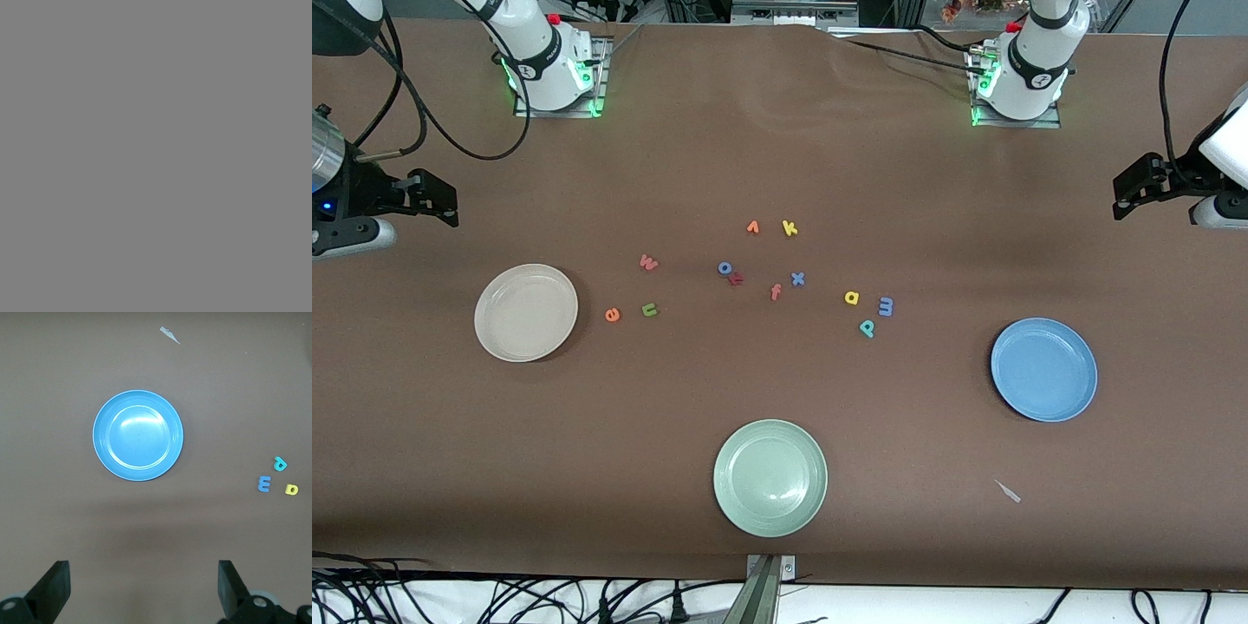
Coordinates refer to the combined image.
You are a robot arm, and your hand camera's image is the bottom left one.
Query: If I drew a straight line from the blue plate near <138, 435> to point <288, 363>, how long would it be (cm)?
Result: 37.2
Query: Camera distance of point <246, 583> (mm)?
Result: 604
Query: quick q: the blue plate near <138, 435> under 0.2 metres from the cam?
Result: no
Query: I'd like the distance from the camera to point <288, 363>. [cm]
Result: 55.5
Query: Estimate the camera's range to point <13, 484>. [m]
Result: 0.588
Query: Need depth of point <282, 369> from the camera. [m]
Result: 0.557
